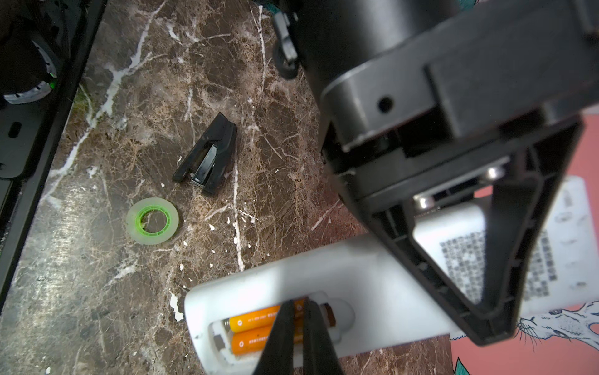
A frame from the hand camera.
- If the photo were rotated 180 degrees, would the green tape roll at 152,221 be to the left or right of the remote control at 259,279?
- right
- Is pulling the green tape roll at 152,221 to the left in the photo a way to move it away from the remote control at 259,279?
- yes
